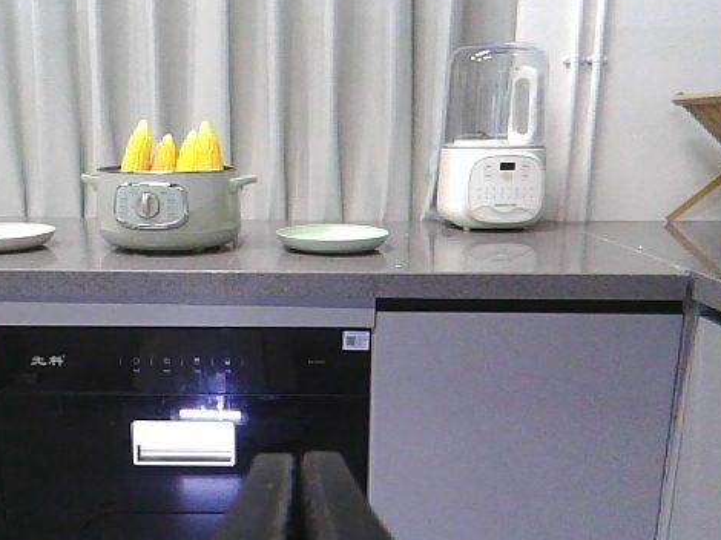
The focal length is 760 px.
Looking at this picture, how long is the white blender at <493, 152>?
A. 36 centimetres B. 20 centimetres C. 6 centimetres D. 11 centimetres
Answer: A
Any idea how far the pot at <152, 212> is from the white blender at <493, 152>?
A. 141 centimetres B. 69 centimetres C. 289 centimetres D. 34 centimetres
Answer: B
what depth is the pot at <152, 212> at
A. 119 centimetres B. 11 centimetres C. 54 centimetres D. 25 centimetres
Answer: A
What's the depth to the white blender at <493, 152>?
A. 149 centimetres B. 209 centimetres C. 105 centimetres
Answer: A
